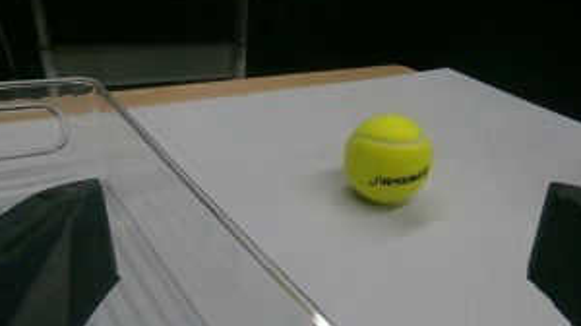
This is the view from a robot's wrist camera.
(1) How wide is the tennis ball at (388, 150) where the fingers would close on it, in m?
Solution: The tennis ball at (388, 150): about 0.061 m.
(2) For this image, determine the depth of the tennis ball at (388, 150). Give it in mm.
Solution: 290 mm or so.
